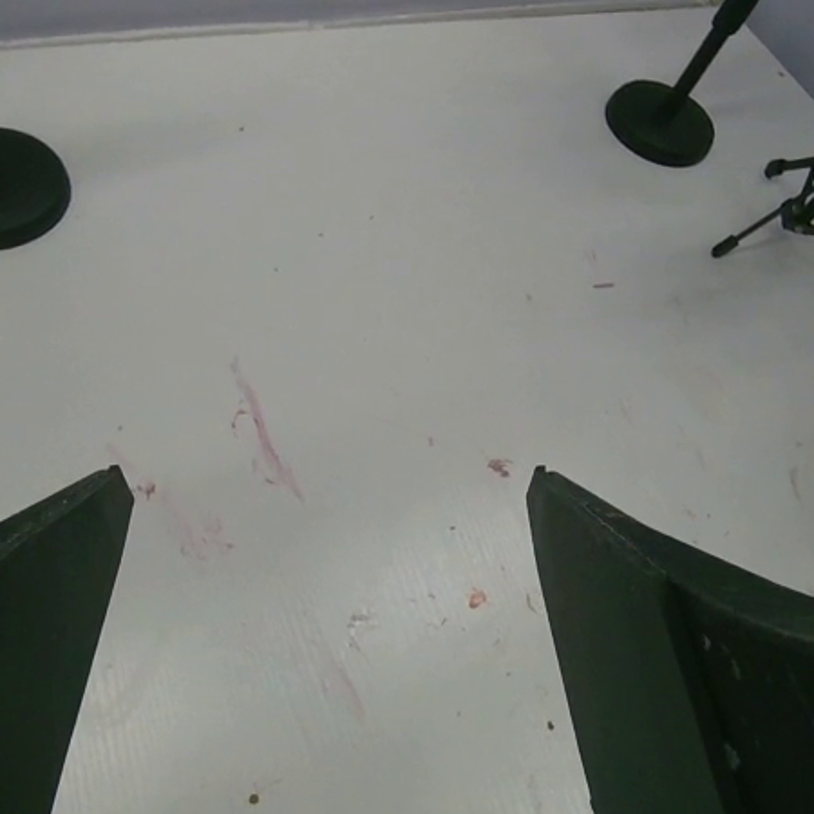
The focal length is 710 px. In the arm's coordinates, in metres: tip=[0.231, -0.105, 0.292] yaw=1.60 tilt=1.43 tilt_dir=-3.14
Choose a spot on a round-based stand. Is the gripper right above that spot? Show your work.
Round-based stand: pixel (13, 208)
Spot straight below the gripper: (250, 698)
Error right in the image ≈ -0.192 m
Error up in the image ≈ 0.312 m
Image right, in the arm's axes = (cos(yaw), sin(yaw)) = (cos(1.60), sin(1.60)) = (-0.029, 1.000)
Image up, in the arm's axes = (-sin(yaw), cos(yaw)) = (-1.000, -0.029)
Move = error right × image right + error up × image up = -0.192 × (-0.029, 1.000) + 0.312 × (-1.000, -0.029) = (-0.306, -0.201) m
New position = tip + move = (0.231, -0.105) + (-0.306, -0.201) = (-0.075, -0.306) m
Distance to move = √((-0.306)² + (-0.201)²) = 0.366 m
Lined up (within 0.02 m)? 0.366 ≥ 0.02, so no
